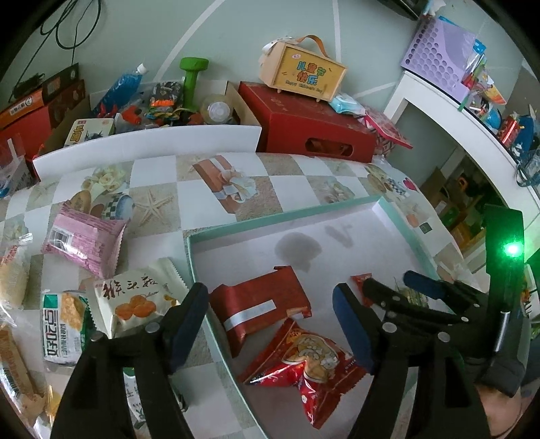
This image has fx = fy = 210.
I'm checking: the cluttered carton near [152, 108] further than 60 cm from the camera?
no
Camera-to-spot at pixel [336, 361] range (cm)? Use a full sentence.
From the look of it, the spot at pixel [336, 361] is 11.8 cm from the camera.
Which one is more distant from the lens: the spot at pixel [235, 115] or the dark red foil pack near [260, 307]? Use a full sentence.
Comparing the dark red foil pack near [260, 307] and the spot at pixel [235, 115], the more distant object is the spot at pixel [235, 115].
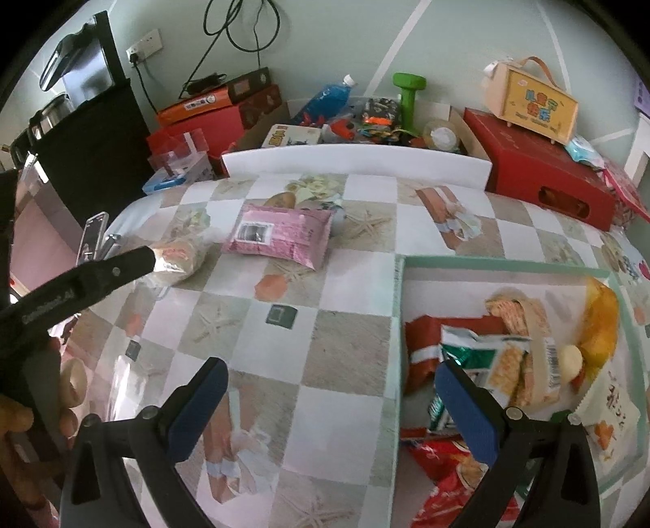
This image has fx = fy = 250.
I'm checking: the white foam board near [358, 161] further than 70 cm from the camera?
no
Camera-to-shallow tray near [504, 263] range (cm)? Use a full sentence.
From the look of it, the shallow tray near [504, 263] is 18.5 cm from the camera.
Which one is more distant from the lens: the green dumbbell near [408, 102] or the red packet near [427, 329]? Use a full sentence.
Comparing the red packet near [427, 329] and the green dumbbell near [408, 102], the more distant object is the green dumbbell.
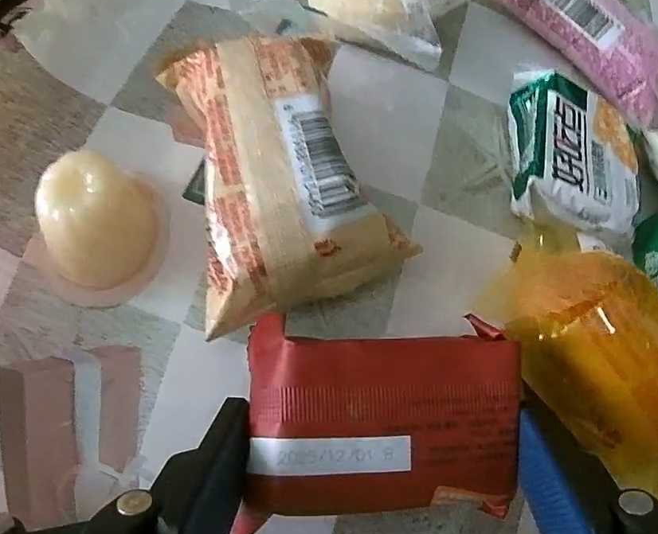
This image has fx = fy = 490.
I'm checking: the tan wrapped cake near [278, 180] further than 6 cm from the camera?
yes
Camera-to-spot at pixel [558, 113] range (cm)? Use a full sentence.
From the look of it, the spot at pixel [558, 113] is 16.9 cm from the camera.
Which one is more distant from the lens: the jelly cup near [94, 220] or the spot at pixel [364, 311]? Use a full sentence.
Comparing the spot at pixel [364, 311] and the jelly cup near [94, 220], the more distant object is the spot at pixel [364, 311].
